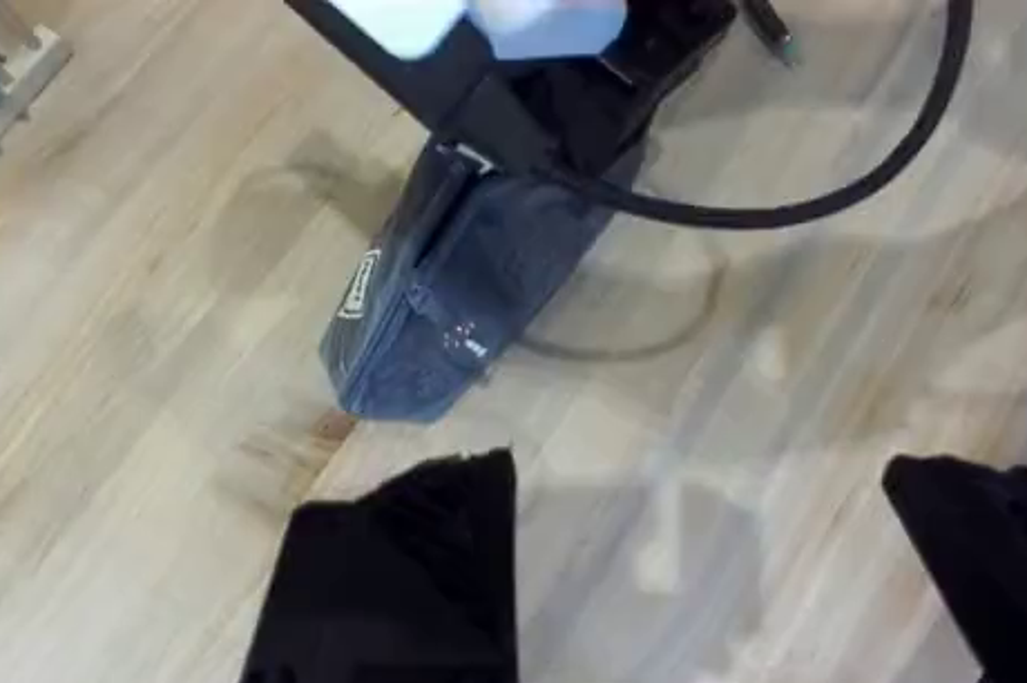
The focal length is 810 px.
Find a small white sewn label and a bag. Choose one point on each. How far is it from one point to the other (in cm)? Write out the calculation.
Small white sewn label: at (353, 309), depth ≈ 40.0 cm
Bag: at (487, 235), depth ≈ 38.3 cm
Gap in the image plane ≈ 7.4 cm
Depth gap = 40.0 - 38.3 = 1.7 cm
Total distance = sqrt(gap in the image plane^2 + depth gap^2) = sqrt(7.4^2 + 1.7^2) = 7.6 cm
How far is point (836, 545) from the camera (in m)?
0.450
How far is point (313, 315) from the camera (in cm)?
45.5
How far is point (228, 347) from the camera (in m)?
0.450
